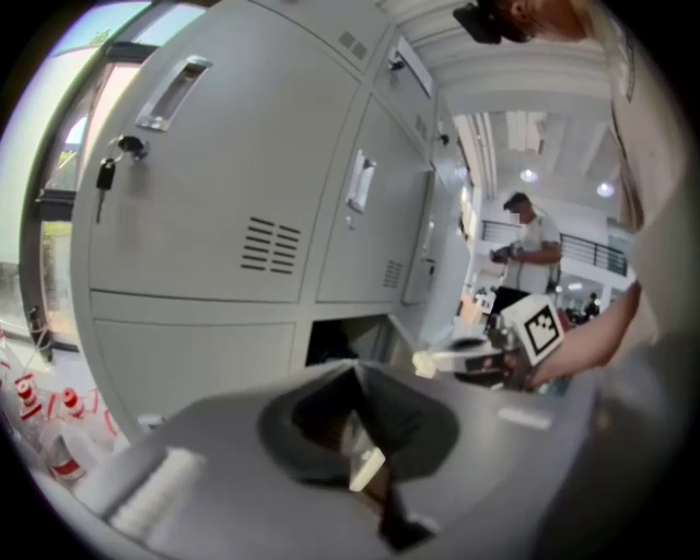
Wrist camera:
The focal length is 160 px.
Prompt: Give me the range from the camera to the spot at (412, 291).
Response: approximately 48.2 centimetres

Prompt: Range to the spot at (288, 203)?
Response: approximately 19.0 centimetres

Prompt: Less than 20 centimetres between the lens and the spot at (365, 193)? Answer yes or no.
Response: no

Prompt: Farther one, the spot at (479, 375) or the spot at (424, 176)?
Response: the spot at (424, 176)

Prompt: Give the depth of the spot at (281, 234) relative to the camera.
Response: approximately 19.5 centimetres

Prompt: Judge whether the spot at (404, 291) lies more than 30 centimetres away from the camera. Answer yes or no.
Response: yes

